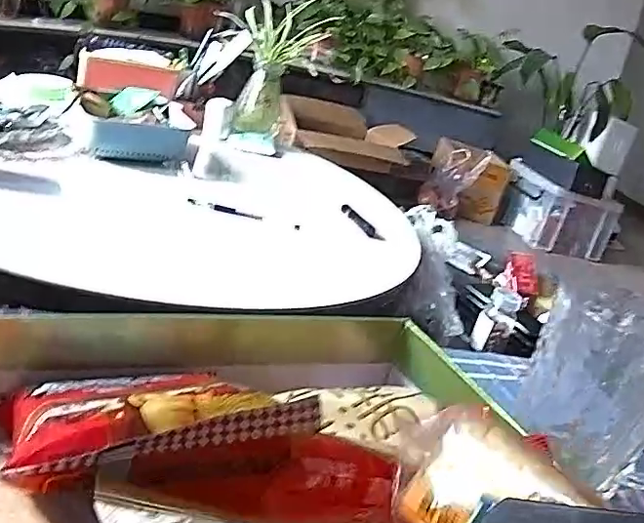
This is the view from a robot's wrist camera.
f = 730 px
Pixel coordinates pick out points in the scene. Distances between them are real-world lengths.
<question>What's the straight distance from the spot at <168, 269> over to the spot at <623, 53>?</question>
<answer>313.5 cm</answer>
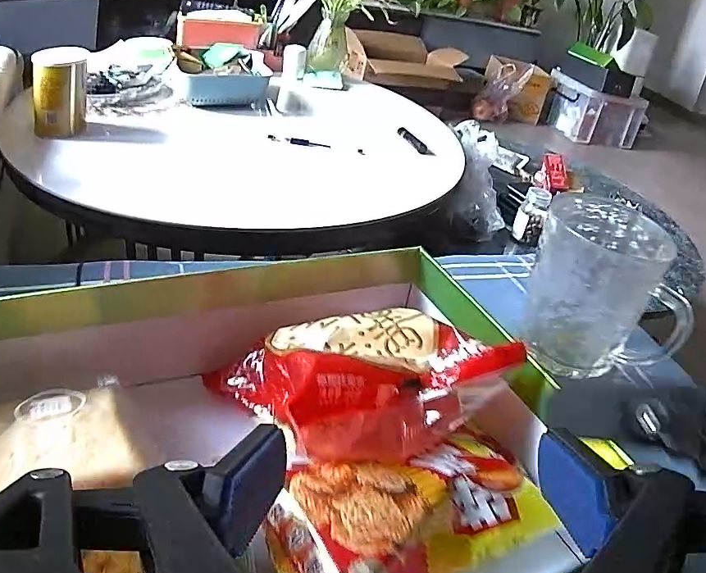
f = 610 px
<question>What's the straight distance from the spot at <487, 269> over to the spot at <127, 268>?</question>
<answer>26.6 cm</answer>
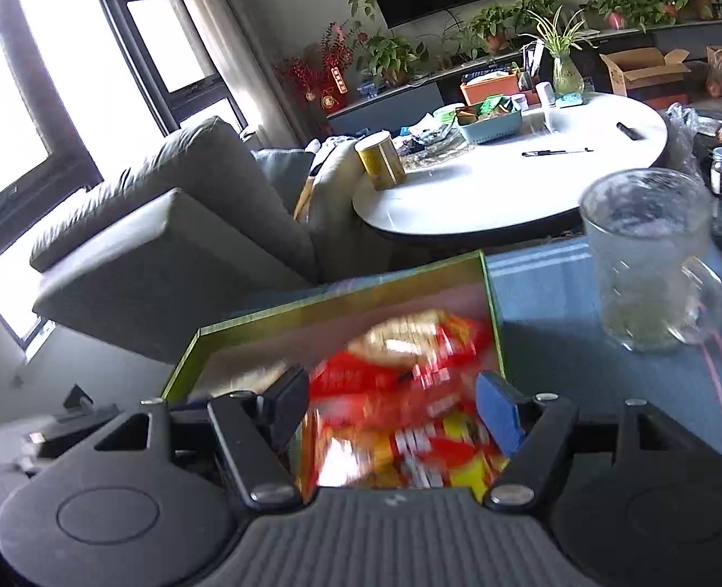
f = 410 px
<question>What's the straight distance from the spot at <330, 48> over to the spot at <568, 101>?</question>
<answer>162.0 cm</answer>
